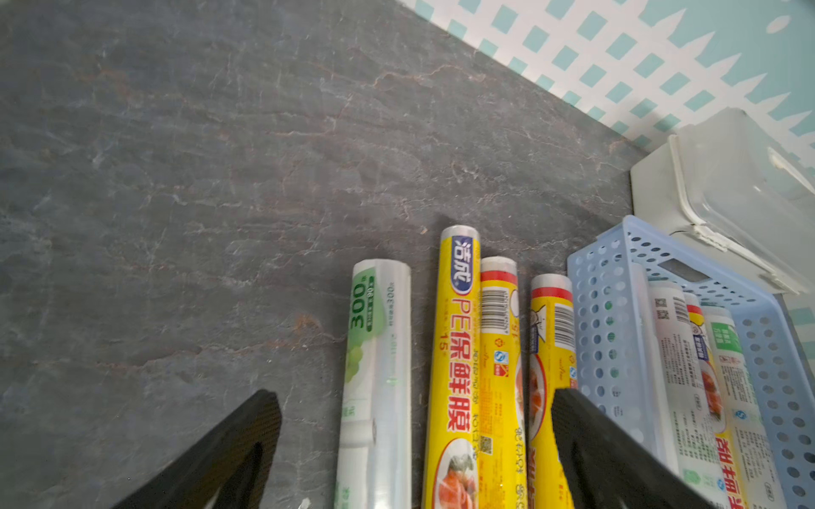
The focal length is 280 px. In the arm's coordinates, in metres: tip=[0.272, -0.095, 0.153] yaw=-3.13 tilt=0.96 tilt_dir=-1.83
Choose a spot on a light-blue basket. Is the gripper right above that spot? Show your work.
Light-blue basket: at (604, 308)
Where the gripper would land: (351, 399)
Error right in the image ≈ 0.239 m
Error up in the image ≈ 0.074 m
Image right, in the arm's axes = (cos(yaw), sin(yaw)) = (cos(-3.13), sin(-3.13)) = (-1.000, -0.012)
Image up, in the arm's axes = (-sin(yaw), cos(yaw)) = (0.012, -1.000)
Move = error right × image right + error up × image up = 0.239 × (-1.000, -0.012) + 0.074 × (0.012, -1.000) = (-0.238, -0.077) m
Goal = tip + move = (0.272, -0.095) + (-0.238, -0.077) = (0.034, -0.172) m
Distance to move = √((-0.238)² + (-0.077)²) = 0.250 m
Lined up (within 0.02 m)? 0.250 ≥ 0.02, so no
